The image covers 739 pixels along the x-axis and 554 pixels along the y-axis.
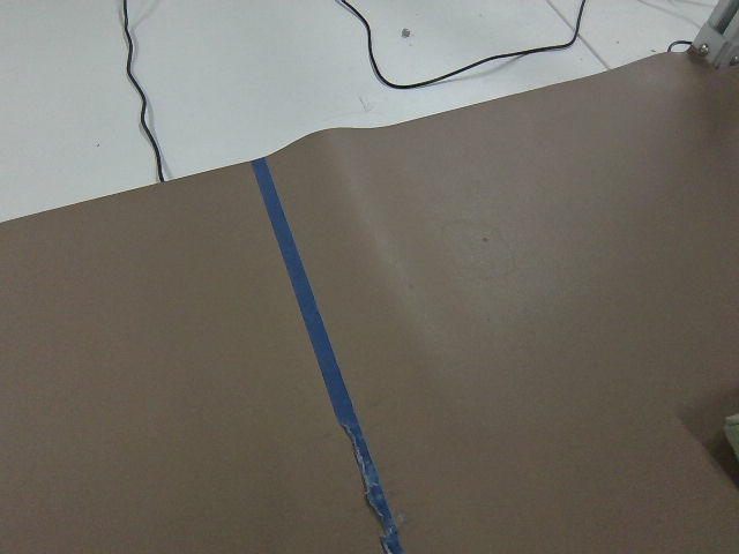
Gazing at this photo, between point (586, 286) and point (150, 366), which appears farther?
point (586, 286)

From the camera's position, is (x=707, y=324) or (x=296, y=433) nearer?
(x=296, y=433)

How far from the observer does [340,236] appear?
346 millimetres

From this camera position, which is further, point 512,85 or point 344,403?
point 512,85

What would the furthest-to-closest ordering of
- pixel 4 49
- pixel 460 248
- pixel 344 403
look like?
pixel 4 49 > pixel 460 248 > pixel 344 403

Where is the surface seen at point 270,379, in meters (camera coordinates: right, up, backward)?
(-0.055, -0.055, -0.296)

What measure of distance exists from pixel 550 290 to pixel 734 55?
274mm

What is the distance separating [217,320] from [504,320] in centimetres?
16.8

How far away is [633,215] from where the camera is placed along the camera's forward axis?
1.174 feet

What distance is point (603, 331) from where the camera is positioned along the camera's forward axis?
312 mm

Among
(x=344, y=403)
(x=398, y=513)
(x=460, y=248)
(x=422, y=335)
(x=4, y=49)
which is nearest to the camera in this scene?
(x=398, y=513)

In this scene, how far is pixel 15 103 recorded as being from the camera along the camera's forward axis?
55.1 centimetres

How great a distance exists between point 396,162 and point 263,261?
119mm

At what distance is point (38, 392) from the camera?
29.0cm

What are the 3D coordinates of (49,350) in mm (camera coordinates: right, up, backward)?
(-181, -40, -303)

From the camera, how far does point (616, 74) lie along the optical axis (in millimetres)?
429

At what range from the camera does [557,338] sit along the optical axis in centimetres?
31.0

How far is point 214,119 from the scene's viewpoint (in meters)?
0.547

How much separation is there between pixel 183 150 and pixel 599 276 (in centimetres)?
39.6

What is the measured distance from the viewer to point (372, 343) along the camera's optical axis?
0.307 meters

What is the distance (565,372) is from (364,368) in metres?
0.112

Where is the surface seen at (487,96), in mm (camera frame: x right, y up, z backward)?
(125, 196, -571)

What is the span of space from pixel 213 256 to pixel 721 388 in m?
0.303
